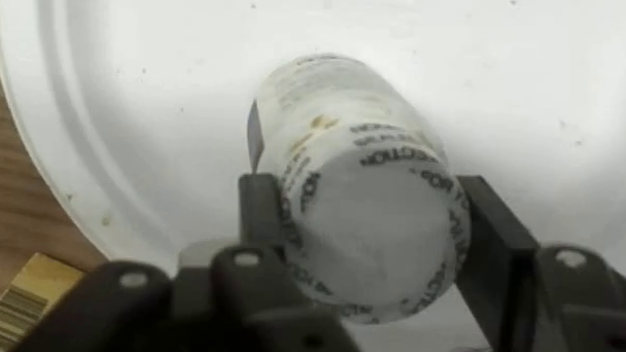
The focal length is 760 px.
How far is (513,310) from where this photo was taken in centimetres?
14.0

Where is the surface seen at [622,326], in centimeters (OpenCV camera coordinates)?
(4.0, 2.0, 10.7)

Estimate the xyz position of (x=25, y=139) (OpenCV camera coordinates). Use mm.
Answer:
(-86, -11, 218)

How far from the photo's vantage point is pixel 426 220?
0.508ft

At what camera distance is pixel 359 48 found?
228 mm

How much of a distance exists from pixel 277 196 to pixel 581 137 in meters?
0.120

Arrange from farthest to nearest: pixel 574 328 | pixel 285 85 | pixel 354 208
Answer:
pixel 285 85 → pixel 354 208 → pixel 574 328

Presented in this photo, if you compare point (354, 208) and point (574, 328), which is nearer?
point (574, 328)

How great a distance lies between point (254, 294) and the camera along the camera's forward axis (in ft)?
0.379

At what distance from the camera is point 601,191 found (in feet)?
0.770

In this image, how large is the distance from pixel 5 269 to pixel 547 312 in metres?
0.196

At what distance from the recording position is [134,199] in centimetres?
23.2

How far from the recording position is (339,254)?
0.510 feet

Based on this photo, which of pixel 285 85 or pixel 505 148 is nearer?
pixel 285 85

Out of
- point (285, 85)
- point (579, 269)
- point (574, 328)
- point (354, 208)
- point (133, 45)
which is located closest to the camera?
point (574, 328)

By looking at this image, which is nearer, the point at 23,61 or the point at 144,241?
the point at 23,61

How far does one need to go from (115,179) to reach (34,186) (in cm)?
3.5

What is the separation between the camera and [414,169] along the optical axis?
0.496 feet

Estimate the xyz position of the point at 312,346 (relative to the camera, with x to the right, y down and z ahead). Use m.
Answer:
(0.000, 0.021, 0.098)

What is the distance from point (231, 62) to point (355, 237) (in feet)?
0.309

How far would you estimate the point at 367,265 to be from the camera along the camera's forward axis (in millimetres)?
157

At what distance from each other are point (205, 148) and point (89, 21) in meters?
0.054
